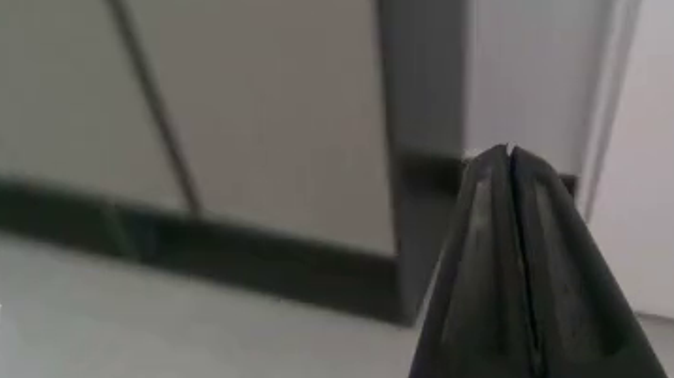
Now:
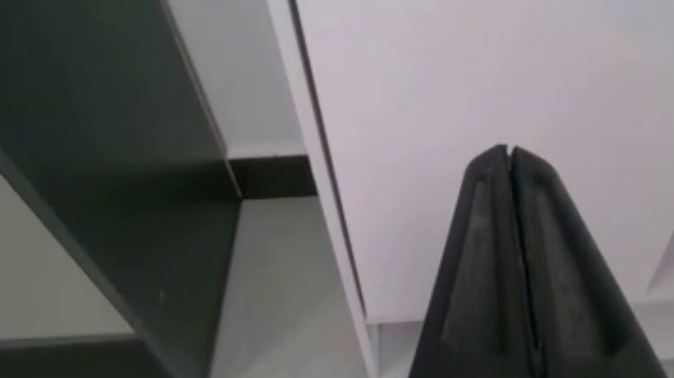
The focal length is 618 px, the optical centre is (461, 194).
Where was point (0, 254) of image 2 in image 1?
[346, 170]
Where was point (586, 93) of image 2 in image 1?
out of view
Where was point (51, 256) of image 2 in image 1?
[377, 179]
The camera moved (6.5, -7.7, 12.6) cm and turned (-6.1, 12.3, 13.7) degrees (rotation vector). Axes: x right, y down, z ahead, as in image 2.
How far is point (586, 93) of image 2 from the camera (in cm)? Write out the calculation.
Match in image 1: out of view, so can't triangulate
Depth ≈ 32.5 cm
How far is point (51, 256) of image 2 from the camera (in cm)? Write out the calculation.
Match in image 1: (377, 179)
Lens distortion: small
Corrected for the turn = (377, 179) rotated by (6.1, -12.3, -13.7) degrees = (226, 149)
Parallax in x = 226 − 51 = 175 px
Pixels from centre = 226 − 461 = -235 px
Depth = (focal length × move right − pixels from centre × move ahead) / parallax = (618 × 6.5 − (-235) × 12.6) / 175 = (4017 − (-2961)) / 175 = 6978 / 175 = 39.9 cm
